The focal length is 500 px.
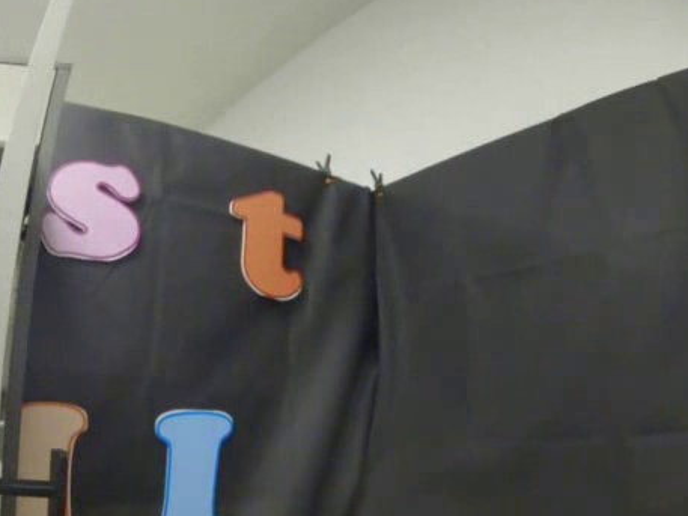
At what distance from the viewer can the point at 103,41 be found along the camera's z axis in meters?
1.586

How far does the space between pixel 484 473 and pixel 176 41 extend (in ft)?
6.165

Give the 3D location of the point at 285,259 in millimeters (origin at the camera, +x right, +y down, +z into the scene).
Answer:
(-123, 5, 1013)

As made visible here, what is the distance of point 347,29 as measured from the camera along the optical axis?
5.471 feet

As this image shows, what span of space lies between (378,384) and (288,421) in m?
0.220

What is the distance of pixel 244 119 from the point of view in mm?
1985

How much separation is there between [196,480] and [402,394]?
448mm

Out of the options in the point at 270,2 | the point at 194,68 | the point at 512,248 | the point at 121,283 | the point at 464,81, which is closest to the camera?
the point at 121,283

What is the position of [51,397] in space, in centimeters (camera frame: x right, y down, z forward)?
(-46.6, 25.6, 64.2)

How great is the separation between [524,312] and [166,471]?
71.7 cm

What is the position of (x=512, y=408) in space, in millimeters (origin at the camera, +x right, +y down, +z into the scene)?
(315, 263, 780)

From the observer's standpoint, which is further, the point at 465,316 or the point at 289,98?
the point at 289,98

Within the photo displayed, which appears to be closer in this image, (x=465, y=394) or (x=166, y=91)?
(x=465, y=394)

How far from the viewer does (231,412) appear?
824mm

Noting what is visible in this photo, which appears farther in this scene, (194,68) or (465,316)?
(194,68)

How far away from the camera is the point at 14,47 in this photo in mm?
1413

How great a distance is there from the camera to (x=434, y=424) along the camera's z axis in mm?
865

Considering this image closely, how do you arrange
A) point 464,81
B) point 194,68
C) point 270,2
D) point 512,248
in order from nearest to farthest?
point 512,248, point 464,81, point 270,2, point 194,68

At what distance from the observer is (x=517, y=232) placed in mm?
899

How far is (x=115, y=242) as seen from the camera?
0.803 m

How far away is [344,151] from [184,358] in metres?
0.930

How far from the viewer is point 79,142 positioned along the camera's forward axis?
84.8 centimetres

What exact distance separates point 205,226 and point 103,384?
40.9cm
